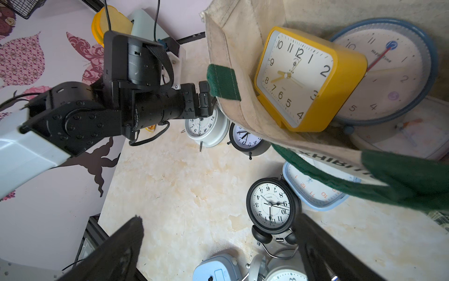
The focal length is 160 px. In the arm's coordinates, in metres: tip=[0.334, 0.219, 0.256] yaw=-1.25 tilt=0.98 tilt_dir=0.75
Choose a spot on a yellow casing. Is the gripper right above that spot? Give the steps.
Yellow casing: pixel (348, 70)
Spot straight below the gripper: (286, 213)
Offset right in the image ≈ 0.103 m
Offset up in the image ≈ 0.132 m
Image right, in the arm's axes = (cos(yaw), sin(yaw)) = (cos(-1.25), sin(-1.25)) = (0.315, -0.949)
Image up, in the arm's axes = (-sin(yaw), cos(yaw)) = (0.949, 0.315)
Move = offset right × image right + offset up × image up = 0.103 × (0.315, -0.949) + 0.132 × (0.949, 0.315) = (0.158, -0.056) m
Target = tip + move = (0.334, 0.219) + (0.158, -0.056) = (0.492, 0.163) m
Distance to move = √(0.158² + (-0.056)²) = 0.168 m
Lined up (within 0.02 m)? 0.168 ≥ 0.02, so no
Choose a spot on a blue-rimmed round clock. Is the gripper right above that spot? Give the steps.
Blue-rimmed round clock: pixel (398, 49)
Spot straight below the gripper: (286, 213)
Offset right in the image ≈ 0.168 m
Offset up in the image ≈ 0.177 m
Image right, in the arm's axes = (cos(yaw), sin(yaw)) = (cos(-1.25), sin(-1.25)) = (0.315, -0.949)
Image up, in the arm's axes = (-sin(yaw), cos(yaw)) = (0.949, 0.315)
Move = offset right × image right + offset up × image up = 0.168 × (0.315, -0.949) + 0.177 × (0.949, 0.315) = (0.221, -0.104) m
Target = tip + move = (0.334, 0.219) + (0.221, -0.104) = (0.555, 0.115) m
Distance to move = √(0.221² + (-0.104)²) = 0.244 m
Lined up (within 0.02 m)? 0.244 ≥ 0.02, so no
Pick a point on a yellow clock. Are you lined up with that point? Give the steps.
Yellow clock: pixel (309, 74)
Spot straight below the gripper: (286, 213)
Offset right in the image ≈ 0.070 m
Offset up in the image ≈ 0.150 m
Image right, in the arm's axes = (cos(yaw), sin(yaw)) = (cos(-1.25), sin(-1.25)) = (0.315, -0.949)
Image up, in the arm's axes = (-sin(yaw), cos(yaw)) = (0.949, 0.315)
Move = offset right × image right + offset up × image up = 0.070 × (0.315, -0.949) + 0.150 × (0.949, 0.315) = (0.164, -0.019) m
Target = tip + move = (0.334, 0.219) + (0.164, -0.019) = (0.498, 0.200) m
Distance to move = √(0.164² + (-0.019)²) = 0.165 m
Lined up (within 0.02 m)? 0.165 ≥ 0.02, so no
